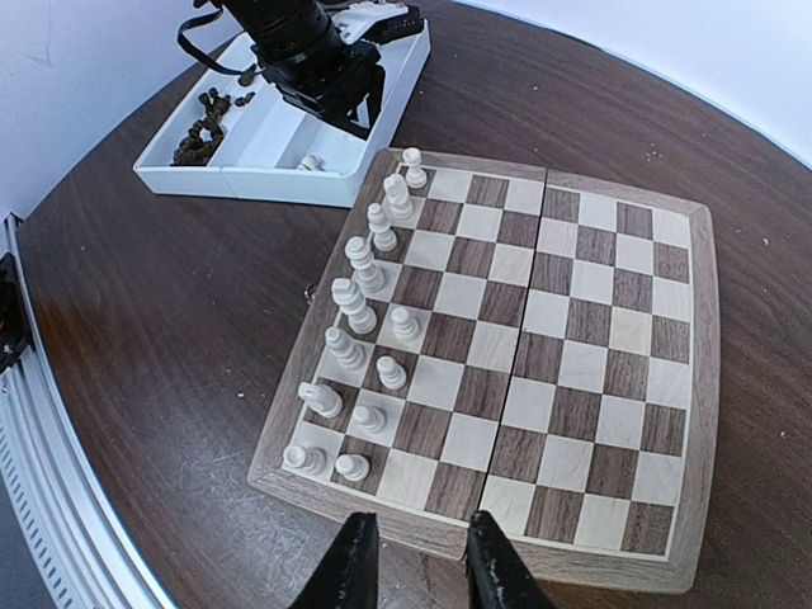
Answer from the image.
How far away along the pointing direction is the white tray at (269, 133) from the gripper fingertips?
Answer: About 40.1 cm
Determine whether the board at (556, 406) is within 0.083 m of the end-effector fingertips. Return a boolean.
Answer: False
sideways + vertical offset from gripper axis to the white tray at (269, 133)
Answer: 15.8 cm left / 8.3 cm up
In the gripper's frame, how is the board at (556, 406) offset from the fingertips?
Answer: 8.4 cm right / 6.8 cm down / 13.5 cm forward
